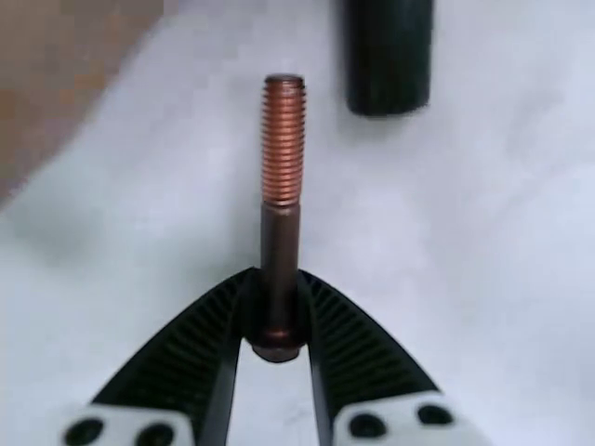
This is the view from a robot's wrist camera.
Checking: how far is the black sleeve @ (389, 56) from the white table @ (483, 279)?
9 cm.
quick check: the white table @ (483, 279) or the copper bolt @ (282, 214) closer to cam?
The copper bolt.
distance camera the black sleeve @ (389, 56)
10 cm.
